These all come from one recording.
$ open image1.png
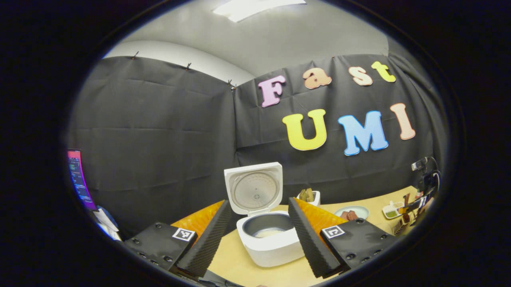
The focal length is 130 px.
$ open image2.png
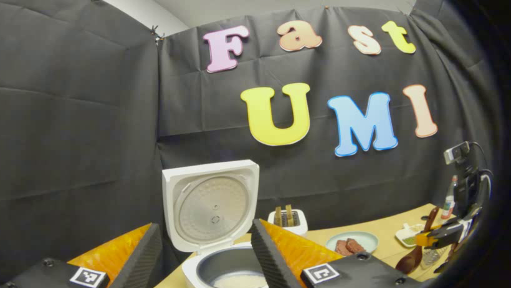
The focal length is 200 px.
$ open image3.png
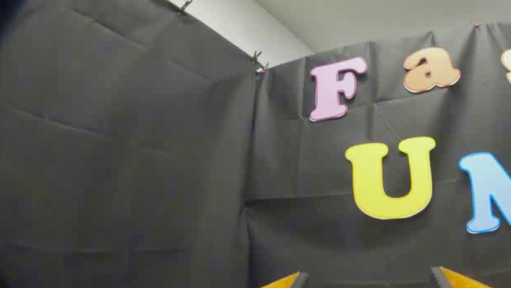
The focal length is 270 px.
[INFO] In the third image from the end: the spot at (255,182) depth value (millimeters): 526
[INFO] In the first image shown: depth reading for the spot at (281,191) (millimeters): 560
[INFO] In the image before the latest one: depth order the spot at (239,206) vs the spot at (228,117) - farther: spot at (228,117)
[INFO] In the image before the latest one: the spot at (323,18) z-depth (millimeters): 1017
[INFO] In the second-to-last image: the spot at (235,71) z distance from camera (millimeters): 1087
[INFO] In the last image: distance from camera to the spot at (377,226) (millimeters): 852
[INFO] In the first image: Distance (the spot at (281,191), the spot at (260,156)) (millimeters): 603
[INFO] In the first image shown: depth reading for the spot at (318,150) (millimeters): 881
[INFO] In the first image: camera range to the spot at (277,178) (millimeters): 549
